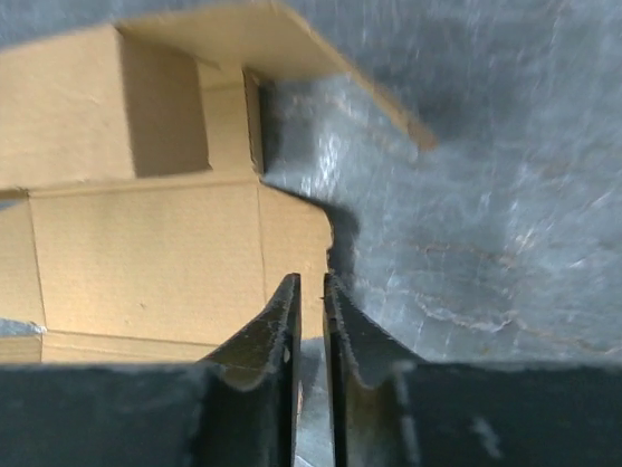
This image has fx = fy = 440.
Query: At what distance from the camera does the spot at column 539, row 117 appear in millimeters? Roughly is fine.
Result: 176 mm
Query: Which of these two is further from the camera: the spot at column 8, row 72, the spot at column 178, row 222?
Result: the spot at column 178, row 222
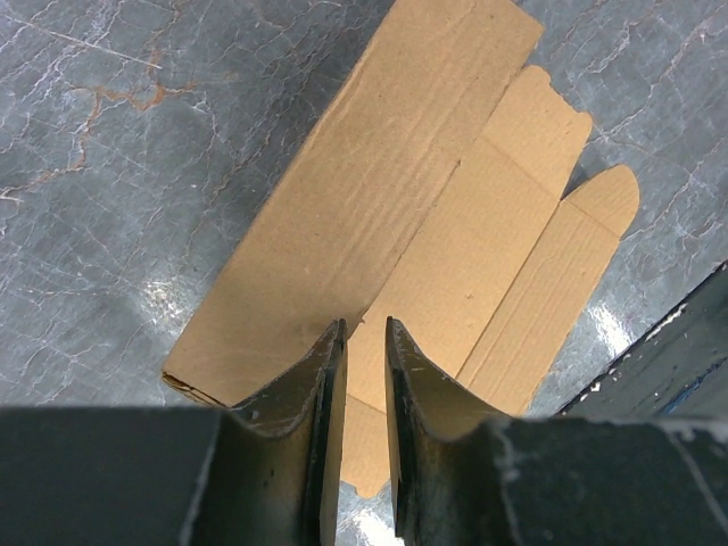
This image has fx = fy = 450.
Query: At what distance from the camera does the spot at column 124, row 396 appear in millimeters? Roughly is fine.
Result: 226 mm
Query: Which of these two is further from the camera: the spot at column 490, row 243, the spot at column 440, row 387?
Result: the spot at column 490, row 243
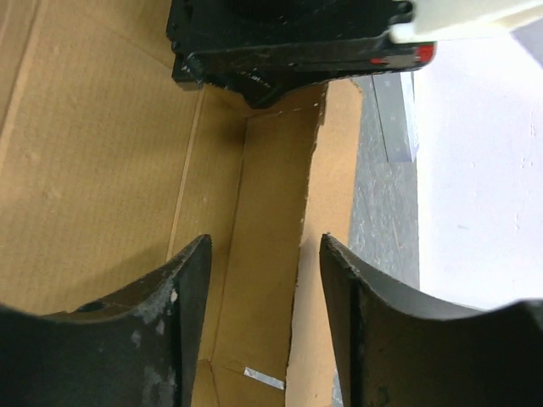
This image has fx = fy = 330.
Query: At what distance from the camera does the spot at column 488, row 270 appear in millimeters? Roughly is fine.
Result: 699 mm
Query: Which of these two is further from the camera: the spot at column 155, row 132, the spot at column 467, row 129?
Result: the spot at column 467, row 129
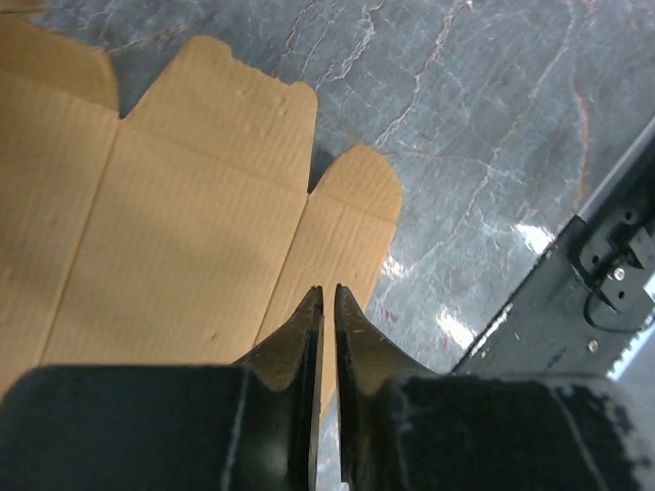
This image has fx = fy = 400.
Query: At what distance from the camera does the spot at column 618, row 339 appear in millimeters? Roughly is fine.
Result: 298 mm
Query: Which of these two is further from the camera: the spot at column 112, row 110, the spot at column 562, row 168?
Result: the spot at column 562, row 168
